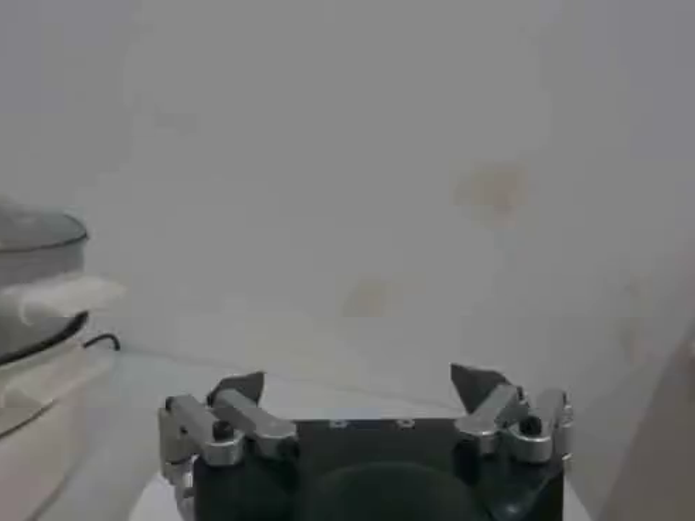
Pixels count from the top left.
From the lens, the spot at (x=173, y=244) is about 66.5 centimetres away.
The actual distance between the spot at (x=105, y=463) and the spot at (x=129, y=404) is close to 11.8 centimetres.
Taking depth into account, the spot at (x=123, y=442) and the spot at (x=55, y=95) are 48.9 centimetres apart.
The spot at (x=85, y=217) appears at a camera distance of 66.9 centimetres.
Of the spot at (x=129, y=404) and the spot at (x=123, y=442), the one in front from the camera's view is the spot at (x=123, y=442).
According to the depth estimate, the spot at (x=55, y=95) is 64.1 centimetres from the camera.
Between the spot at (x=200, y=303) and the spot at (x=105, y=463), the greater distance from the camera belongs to the spot at (x=200, y=303).
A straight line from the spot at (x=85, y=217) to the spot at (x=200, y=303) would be 21.1 centimetres long.
